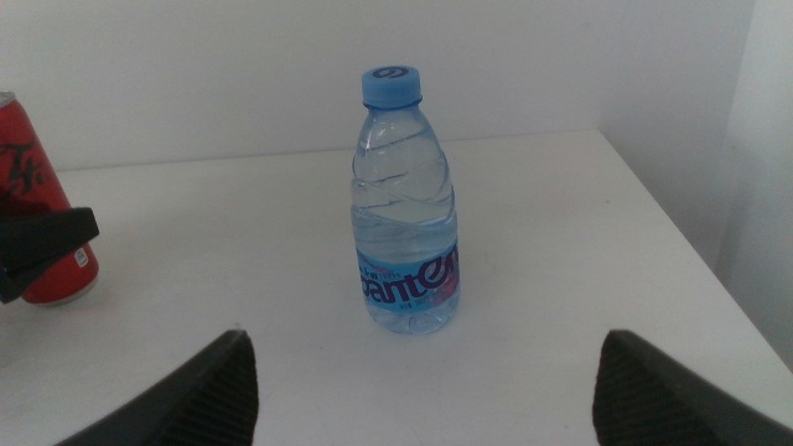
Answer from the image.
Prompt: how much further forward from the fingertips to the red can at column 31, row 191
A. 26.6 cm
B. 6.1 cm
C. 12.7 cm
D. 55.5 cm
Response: A.

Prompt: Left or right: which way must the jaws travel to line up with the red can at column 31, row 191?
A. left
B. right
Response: A.

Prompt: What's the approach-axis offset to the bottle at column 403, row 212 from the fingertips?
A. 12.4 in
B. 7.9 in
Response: B.

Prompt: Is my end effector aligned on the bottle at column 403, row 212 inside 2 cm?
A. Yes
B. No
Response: B.

